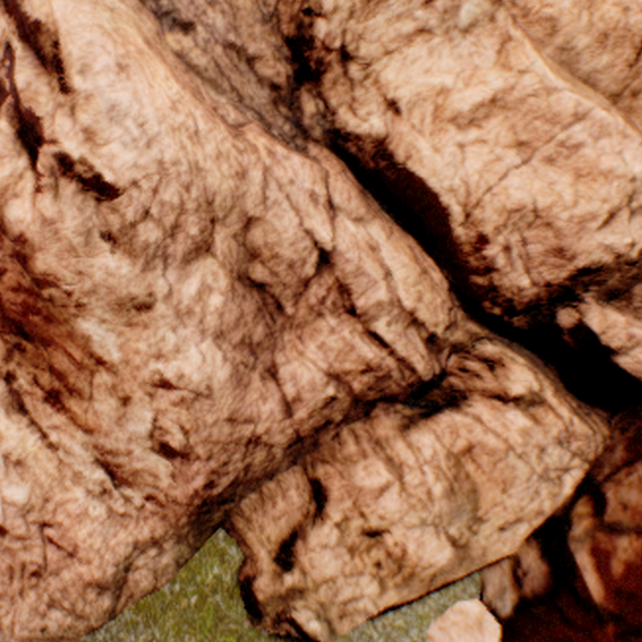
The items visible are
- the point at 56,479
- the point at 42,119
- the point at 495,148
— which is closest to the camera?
the point at 42,119

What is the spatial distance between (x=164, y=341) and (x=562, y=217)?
319cm

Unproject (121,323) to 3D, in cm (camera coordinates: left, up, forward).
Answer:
(155, -2, 468)

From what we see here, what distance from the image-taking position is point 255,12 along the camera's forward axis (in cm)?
516

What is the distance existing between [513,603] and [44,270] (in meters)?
4.38

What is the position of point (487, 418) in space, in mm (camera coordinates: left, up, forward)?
(-1268, -756, 5495)

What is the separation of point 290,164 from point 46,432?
10.6 feet

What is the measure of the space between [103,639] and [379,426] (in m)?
3.51

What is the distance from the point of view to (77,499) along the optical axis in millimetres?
5743

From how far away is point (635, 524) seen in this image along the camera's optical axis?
4.77 m

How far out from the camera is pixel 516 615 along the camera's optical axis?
5.32m

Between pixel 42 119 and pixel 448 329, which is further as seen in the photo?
pixel 448 329

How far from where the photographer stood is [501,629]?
17.7 feet

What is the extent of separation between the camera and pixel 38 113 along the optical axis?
407 cm

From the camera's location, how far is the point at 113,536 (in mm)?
5822

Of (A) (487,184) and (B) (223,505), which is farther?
(B) (223,505)

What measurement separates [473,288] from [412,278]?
530 mm

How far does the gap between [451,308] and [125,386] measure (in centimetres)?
282

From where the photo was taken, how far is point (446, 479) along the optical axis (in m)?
5.38

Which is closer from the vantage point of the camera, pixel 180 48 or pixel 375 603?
pixel 180 48

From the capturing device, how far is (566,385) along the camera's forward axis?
5.92 metres

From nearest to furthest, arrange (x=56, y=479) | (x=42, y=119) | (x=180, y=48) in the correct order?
(x=42, y=119)
(x=180, y=48)
(x=56, y=479)

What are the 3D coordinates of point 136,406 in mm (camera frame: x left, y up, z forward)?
(1525, -701, 5049)
